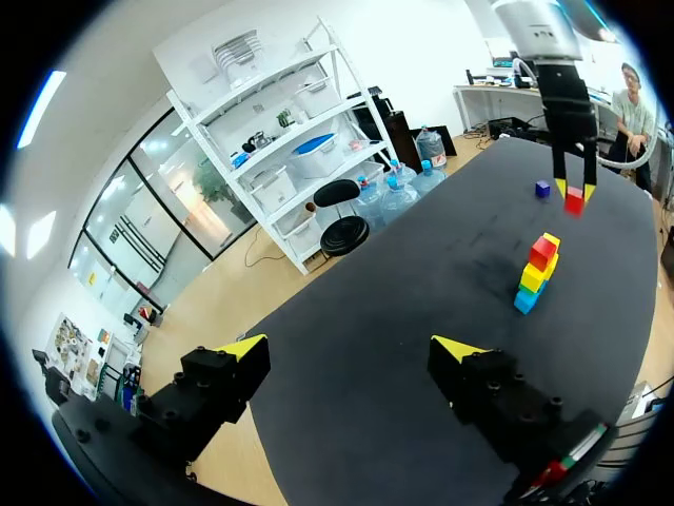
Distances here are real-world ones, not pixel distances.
dist point <423, 105> to point <306, 152>? No need to be exact. around 1580 mm
Point <423, 105> — depth? No need to be exact. around 1969 mm
Depth-wise, point <496, 274> or point <306, 152>: which comes first? point <496, 274>
